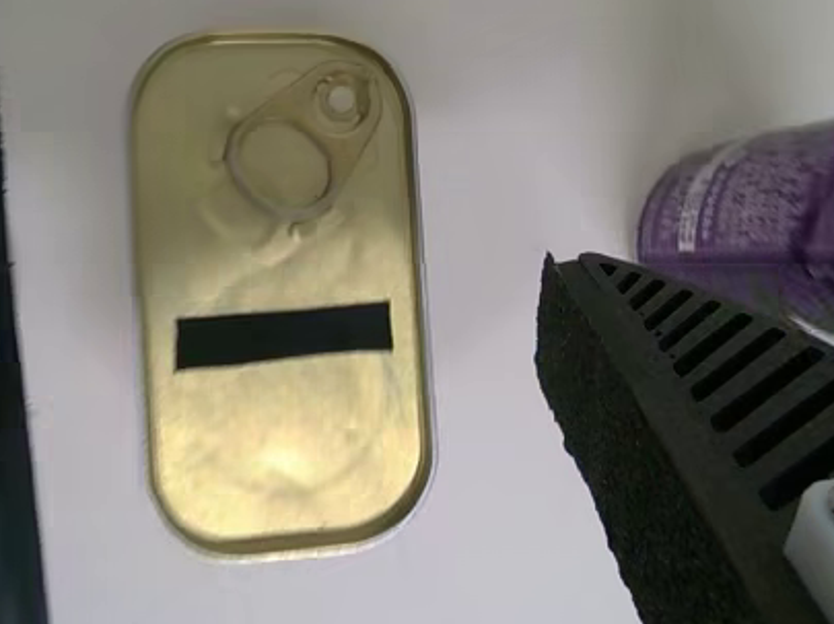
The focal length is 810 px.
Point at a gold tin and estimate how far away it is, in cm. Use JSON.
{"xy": [268, 139], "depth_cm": 20.2}
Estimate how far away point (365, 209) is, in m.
0.206
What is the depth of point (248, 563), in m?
0.199
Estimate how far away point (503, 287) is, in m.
0.212
